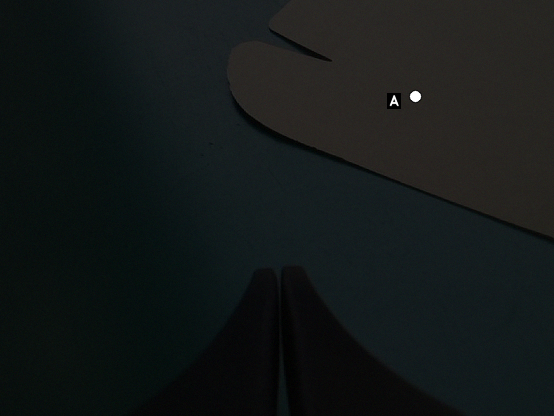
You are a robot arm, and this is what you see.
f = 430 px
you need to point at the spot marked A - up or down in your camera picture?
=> Up
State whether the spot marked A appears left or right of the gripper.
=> Right
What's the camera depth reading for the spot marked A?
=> About 14 inches
